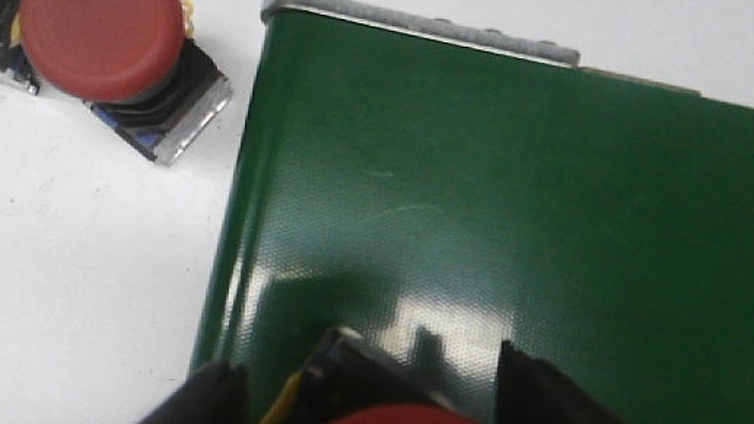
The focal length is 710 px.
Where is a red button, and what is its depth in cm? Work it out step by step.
Pixel: (101, 12)
Opposite edges: (21, 24), (183, 24)
Size in pixels = 183 - 21 = 162 px
True size ~ 3.8 cm
Distance from the camera = focal length * true size / size in pixels = 710 * 3.8 / 162 = 16.7 cm
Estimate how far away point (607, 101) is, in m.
0.18
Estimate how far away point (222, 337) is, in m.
0.17
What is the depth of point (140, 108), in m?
0.20
